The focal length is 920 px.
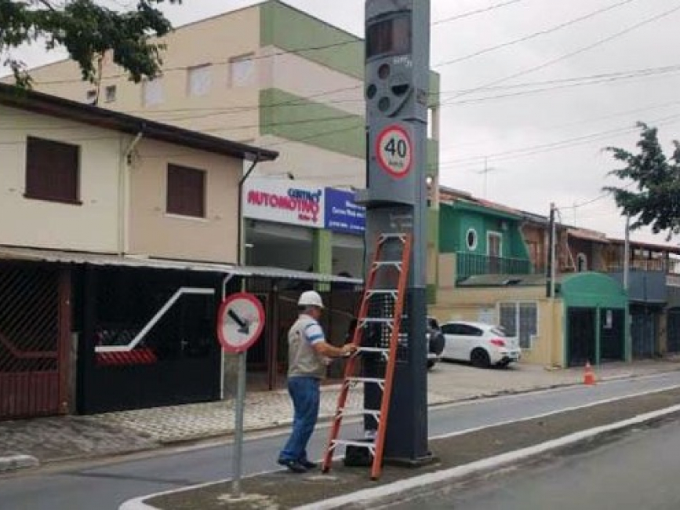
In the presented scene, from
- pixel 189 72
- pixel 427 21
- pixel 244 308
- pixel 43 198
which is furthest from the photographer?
pixel 189 72

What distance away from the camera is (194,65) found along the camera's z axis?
32.5 metres

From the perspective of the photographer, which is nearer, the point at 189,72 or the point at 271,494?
the point at 271,494

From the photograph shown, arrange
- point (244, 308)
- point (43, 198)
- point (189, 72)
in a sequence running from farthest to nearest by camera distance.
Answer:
1. point (189, 72)
2. point (43, 198)
3. point (244, 308)

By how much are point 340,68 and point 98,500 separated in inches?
986

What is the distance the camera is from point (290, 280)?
20.5 metres

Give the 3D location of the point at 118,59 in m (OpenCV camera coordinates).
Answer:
(-2.61, -2.30, 10.88)

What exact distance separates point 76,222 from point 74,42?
6.52 metres

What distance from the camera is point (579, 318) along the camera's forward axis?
3464 cm

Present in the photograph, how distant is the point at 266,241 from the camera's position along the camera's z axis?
26745mm

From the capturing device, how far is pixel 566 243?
44.1 meters

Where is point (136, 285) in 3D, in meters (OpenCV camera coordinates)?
(-3.69, 0.56, 16.76)

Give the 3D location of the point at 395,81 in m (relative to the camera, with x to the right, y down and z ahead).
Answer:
(0.58, -1.78, 9.47)

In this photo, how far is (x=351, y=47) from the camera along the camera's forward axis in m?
32.9

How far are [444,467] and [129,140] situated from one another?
34.3ft

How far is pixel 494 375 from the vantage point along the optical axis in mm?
26901

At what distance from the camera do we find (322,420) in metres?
15.8

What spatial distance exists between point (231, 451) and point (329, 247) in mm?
14082

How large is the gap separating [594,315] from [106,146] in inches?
949

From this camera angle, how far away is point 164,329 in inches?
679

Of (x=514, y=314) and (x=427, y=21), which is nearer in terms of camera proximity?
(x=427, y=21)

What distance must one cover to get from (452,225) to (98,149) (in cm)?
2259
